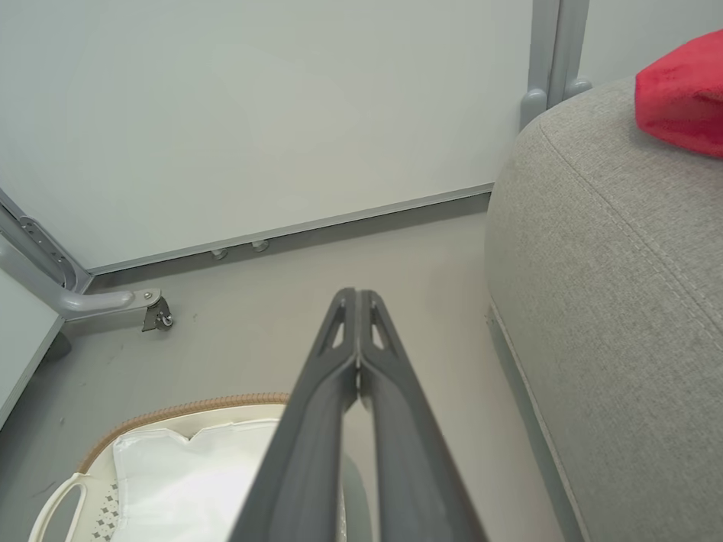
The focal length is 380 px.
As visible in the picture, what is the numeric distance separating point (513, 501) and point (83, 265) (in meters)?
0.907

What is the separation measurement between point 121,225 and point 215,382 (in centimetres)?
38.1

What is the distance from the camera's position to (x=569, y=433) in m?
0.297

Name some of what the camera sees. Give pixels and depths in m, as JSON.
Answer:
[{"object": "seat", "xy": [665, 317], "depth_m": 0.206}, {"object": "clothing", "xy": [718, 111], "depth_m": 0.211}]

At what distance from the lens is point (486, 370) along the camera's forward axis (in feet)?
1.761

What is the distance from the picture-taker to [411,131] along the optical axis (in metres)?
0.628

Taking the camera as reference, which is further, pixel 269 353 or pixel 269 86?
pixel 269 353

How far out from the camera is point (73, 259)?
773 mm

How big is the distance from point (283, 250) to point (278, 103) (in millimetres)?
331

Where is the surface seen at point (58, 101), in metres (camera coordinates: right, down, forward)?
(-0.476, -0.267, 0.549)

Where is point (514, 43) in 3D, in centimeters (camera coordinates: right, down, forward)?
(22.4, -33.2, 54.4)

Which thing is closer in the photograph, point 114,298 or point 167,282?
point 114,298

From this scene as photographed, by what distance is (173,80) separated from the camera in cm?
54.4

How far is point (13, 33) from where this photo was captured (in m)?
0.477

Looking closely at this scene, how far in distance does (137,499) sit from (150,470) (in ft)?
0.122

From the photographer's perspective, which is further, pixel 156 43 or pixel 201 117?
pixel 201 117

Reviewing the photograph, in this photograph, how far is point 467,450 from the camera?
0.468 meters

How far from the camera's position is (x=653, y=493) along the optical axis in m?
0.204
